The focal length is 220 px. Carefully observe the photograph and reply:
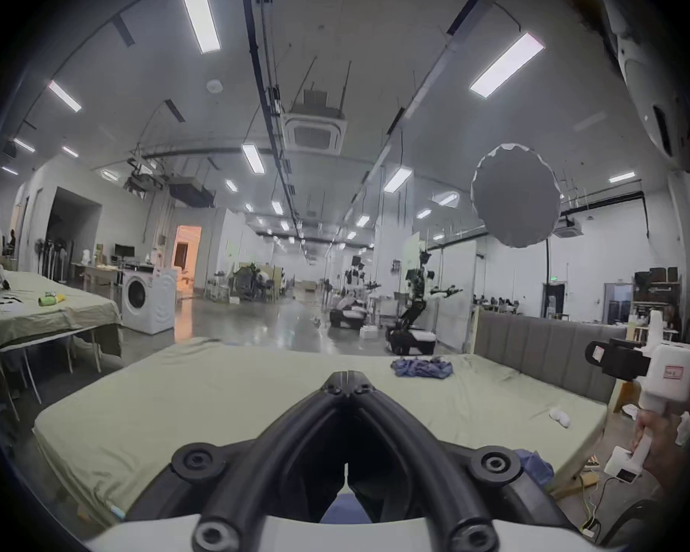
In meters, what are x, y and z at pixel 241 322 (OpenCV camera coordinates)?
(-1.941, 0.872, 3.712)

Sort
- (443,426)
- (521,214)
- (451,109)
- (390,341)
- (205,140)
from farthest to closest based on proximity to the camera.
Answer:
(205,140) > (451,109) > (390,341) > (521,214) > (443,426)

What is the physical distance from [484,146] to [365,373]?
6529mm

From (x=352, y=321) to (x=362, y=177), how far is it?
572.7 centimetres

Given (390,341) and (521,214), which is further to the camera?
(390,341)

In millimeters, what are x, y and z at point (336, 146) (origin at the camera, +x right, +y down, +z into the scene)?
(-145, -2277, 3373)

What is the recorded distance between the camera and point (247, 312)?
487.1cm

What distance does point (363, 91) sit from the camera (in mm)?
3763

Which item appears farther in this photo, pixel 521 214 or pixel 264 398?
pixel 521 214

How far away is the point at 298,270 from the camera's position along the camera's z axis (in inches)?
334.28

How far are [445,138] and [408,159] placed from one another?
164.8cm

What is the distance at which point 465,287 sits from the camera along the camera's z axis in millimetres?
3018

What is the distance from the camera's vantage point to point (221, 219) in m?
6.491

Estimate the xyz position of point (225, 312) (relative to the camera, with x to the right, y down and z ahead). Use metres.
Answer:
(-2.670, 0.812, 4.318)

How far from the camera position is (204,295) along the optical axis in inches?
231.09

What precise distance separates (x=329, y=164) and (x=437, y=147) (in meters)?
3.760

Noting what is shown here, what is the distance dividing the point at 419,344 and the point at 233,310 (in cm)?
424.5

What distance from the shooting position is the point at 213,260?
638.3cm

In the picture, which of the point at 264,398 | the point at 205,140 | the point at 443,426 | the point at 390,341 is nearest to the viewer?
the point at 443,426

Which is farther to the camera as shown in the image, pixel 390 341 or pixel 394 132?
pixel 394 132

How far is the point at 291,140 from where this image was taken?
126.84 inches

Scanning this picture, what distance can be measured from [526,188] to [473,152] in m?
5.375

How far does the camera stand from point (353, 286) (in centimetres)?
448.9
